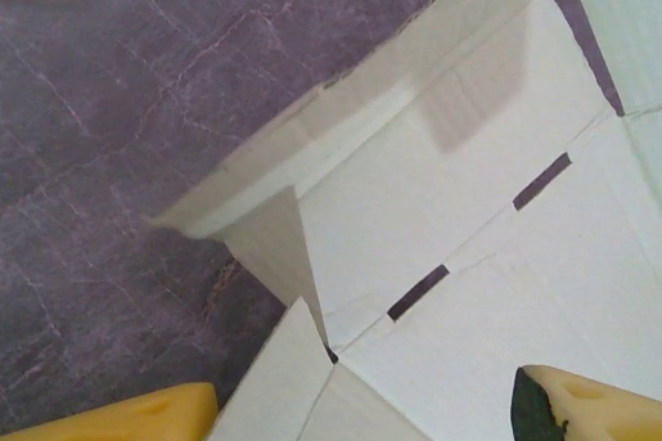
I need to line up with the paper box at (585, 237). How far sideways? Report lengths in millimetres. A rough figure will do. Tell me briefly.

Best guess: 65 millimeters to the right.

Tell me the along-axis distance from the gripper's tips to the paper box. Report lengths in millimetres. A rough figure will do. Tell me briefly.

The paper box is 61 millimeters ahead.

